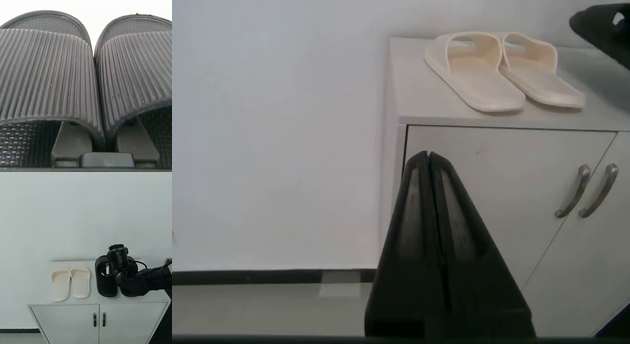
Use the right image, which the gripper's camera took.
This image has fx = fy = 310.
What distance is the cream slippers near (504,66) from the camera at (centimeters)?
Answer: 42.2 centimeters.
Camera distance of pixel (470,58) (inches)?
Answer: 17.4 inches.
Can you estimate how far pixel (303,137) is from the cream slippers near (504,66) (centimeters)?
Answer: 43.4 centimeters.
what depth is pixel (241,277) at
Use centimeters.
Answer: 92.7 centimeters.
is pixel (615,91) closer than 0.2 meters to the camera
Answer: No.
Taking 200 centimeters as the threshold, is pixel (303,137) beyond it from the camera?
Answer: No.
